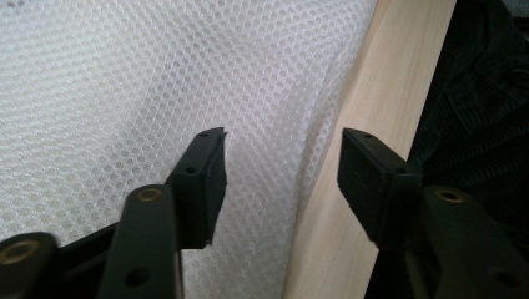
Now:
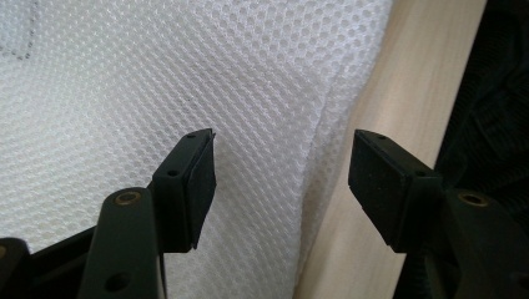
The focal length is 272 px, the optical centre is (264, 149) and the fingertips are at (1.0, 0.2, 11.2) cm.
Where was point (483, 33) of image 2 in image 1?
[457, 17]
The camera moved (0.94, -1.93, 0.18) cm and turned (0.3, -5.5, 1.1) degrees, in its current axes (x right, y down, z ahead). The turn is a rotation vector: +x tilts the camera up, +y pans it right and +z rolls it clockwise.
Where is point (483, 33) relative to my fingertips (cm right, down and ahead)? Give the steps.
In image 1: (457, 17)
Lens distortion: small
Without the rotation = (457, 17) rotated by (-0.3, 5.5, -1.1) degrees = (496, 4)
Parallax in y = 4 - 33 = -29 px
Pixels from centre = 4 - 149 = -145 px
Depth = (focal length * move down - pixels from centre * move ahead) / parallax = (272 * (-1.93) - (-145) * 0.18) / (-29) = (-524.96 - (-26.1)) / (-29) = -498.86 / (-29) = 17.2 cm
Right of the camera ~ 14.0 cm
Down from the camera ~ -7.5 cm
Offset = (right, down, depth) - fingertips = (14.0, -7.5, 17.2) - (1.0, 0.2, 11.2) = (13.0, -7.7, 6.0) cm
Between the fingers? no
